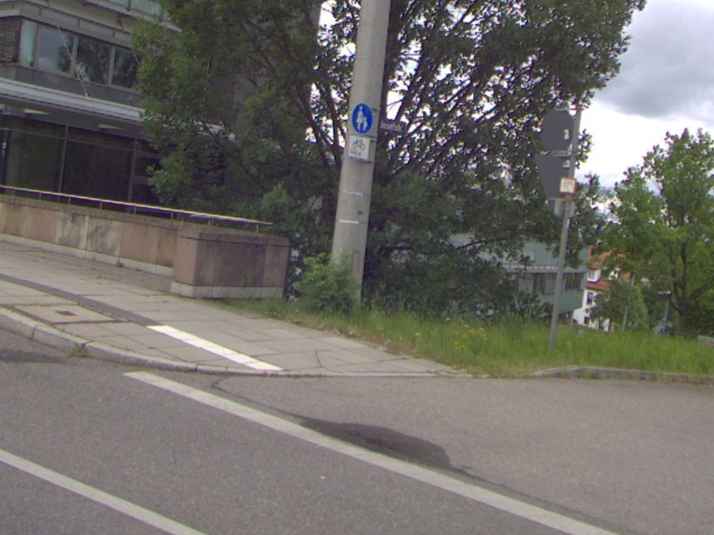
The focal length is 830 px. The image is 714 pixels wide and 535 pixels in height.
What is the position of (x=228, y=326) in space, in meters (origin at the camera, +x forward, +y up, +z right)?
(9.79, -0.67, -1.53)

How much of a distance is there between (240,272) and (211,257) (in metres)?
0.65

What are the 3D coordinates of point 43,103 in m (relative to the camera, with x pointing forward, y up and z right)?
(20.72, 4.02, -8.01)

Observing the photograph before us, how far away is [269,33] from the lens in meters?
14.1

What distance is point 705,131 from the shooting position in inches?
1156

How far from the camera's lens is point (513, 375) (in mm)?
9681

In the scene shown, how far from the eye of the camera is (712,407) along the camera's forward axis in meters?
9.73

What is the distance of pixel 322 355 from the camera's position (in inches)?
355

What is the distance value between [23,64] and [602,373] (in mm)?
20428

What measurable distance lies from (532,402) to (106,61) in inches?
1041

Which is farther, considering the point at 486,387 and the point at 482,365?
the point at 482,365

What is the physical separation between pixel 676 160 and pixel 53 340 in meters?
26.6

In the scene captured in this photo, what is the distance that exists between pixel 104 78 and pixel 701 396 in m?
25.7

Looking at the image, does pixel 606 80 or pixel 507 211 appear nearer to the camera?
pixel 606 80

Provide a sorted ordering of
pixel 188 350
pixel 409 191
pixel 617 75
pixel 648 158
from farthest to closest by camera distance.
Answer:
pixel 648 158
pixel 617 75
pixel 409 191
pixel 188 350

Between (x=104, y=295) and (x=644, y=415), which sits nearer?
(x=644, y=415)

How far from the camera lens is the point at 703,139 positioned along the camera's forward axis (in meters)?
29.7

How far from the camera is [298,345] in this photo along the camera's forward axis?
929 centimetres

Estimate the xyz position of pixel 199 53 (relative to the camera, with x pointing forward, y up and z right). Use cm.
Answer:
(1517, 383, -294)

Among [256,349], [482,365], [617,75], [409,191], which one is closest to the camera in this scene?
[256,349]

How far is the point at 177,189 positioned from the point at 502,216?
7572mm

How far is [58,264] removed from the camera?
44.1 ft

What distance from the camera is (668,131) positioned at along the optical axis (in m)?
31.6
